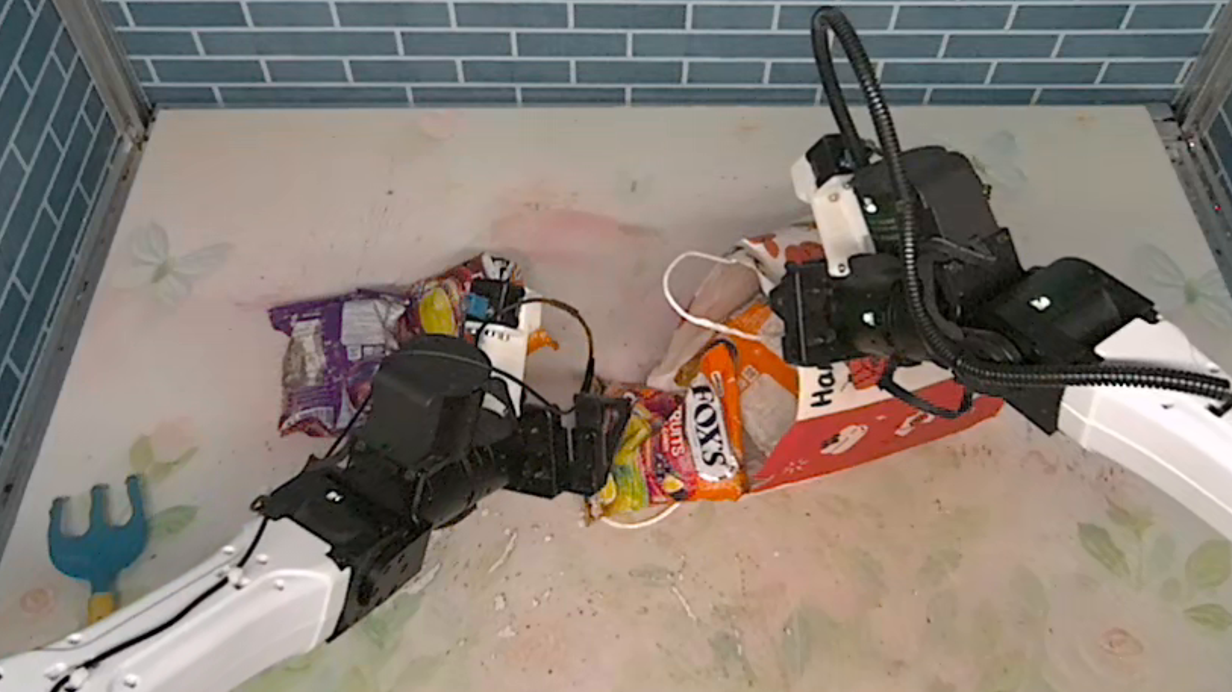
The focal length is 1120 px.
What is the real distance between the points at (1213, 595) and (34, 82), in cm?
115.4
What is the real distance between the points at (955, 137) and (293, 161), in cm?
72.6
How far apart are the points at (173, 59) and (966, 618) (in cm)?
98.7
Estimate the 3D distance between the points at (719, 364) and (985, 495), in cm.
25.5
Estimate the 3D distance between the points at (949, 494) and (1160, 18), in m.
0.591
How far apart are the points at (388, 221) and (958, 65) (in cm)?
64.7
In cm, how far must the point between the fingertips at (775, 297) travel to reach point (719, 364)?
16.1
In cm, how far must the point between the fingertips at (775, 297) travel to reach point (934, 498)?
26.9
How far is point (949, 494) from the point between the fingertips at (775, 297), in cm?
27.8
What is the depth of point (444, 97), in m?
1.274
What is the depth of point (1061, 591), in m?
0.902
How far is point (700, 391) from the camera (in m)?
0.941
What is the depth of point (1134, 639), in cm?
87.6
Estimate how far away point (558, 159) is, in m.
1.236
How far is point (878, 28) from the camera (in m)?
1.203
